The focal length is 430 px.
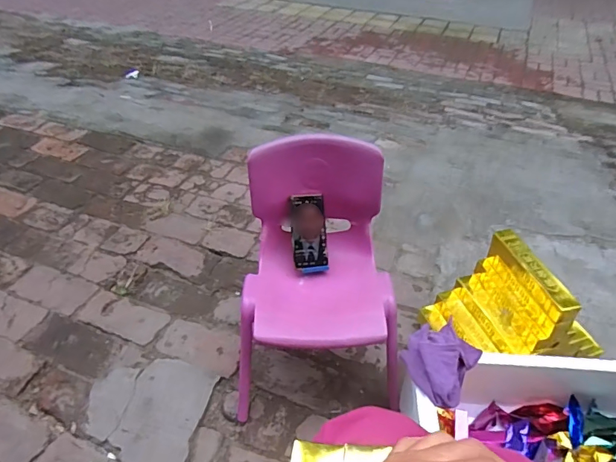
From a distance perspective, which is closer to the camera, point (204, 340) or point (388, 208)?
point (204, 340)

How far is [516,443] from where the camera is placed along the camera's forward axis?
77.9cm

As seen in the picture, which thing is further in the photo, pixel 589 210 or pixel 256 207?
pixel 589 210

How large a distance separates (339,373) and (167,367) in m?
0.397

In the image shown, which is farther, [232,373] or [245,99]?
[245,99]

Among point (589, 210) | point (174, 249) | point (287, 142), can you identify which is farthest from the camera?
point (589, 210)

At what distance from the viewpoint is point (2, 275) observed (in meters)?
1.188

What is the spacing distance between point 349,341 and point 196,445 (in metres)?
0.392

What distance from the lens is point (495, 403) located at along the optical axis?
0.840 metres

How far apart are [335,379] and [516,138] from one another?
147.0cm

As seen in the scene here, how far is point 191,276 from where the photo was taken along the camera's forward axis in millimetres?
1213

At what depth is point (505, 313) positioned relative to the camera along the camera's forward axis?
914mm

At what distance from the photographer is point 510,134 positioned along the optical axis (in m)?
1.950

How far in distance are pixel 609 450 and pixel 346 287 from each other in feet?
1.728

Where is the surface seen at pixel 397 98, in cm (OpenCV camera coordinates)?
(48.3, -71.2, 232.9)

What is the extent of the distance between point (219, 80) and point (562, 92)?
195.0 cm

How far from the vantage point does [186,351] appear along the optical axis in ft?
3.411

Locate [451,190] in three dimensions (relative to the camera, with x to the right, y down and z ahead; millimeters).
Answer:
(480, -134, 1449)

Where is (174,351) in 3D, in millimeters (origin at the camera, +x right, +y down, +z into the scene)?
(-321, 289, 1040)

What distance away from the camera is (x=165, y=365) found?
3.296 ft

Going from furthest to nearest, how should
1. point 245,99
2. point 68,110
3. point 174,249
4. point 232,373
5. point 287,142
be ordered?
point 245,99 → point 68,110 → point 174,249 → point 232,373 → point 287,142

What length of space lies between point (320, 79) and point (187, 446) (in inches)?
85.46

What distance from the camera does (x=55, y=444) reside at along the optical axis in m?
0.882
